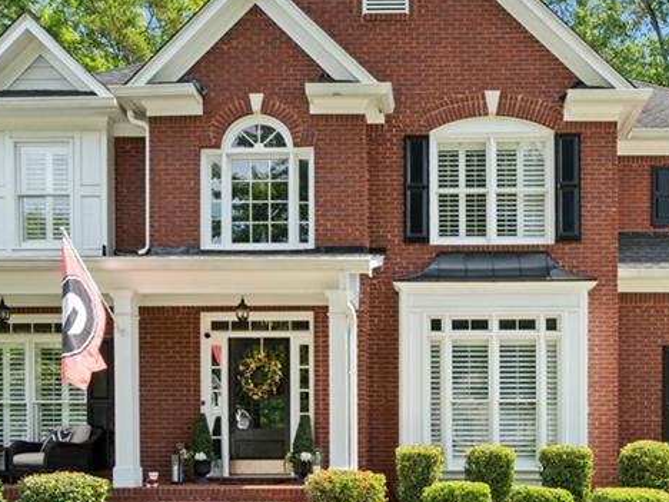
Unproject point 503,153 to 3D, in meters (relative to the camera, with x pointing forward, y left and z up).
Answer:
(13.25, -2.76, 1.58)

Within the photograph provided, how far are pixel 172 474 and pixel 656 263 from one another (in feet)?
27.5

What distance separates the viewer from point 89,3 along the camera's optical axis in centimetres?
2915

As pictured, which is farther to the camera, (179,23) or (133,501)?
(179,23)

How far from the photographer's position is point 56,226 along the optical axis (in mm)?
14160

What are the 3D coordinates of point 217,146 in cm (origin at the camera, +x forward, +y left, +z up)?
(1323, 176, 161)

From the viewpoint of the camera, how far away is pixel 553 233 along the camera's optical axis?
12.9 m

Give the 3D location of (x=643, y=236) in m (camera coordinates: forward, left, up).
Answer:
(14.22, -5.52, 0.26)

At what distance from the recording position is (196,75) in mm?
13287

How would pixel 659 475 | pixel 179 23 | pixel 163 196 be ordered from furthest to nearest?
1. pixel 179 23
2. pixel 163 196
3. pixel 659 475

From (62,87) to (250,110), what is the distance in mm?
3260

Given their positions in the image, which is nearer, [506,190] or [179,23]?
[506,190]

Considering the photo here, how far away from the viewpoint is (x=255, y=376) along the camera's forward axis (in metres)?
13.3

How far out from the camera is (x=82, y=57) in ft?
89.8

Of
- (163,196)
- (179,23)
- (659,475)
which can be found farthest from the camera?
(179,23)

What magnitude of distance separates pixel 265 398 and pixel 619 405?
5.79 meters

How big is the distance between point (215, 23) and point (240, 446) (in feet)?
21.5

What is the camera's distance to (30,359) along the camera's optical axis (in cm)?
1435

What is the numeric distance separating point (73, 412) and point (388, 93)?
732 centimetres

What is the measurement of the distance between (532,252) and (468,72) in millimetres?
3084

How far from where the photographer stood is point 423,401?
1282 cm

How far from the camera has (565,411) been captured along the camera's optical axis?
40.9 ft
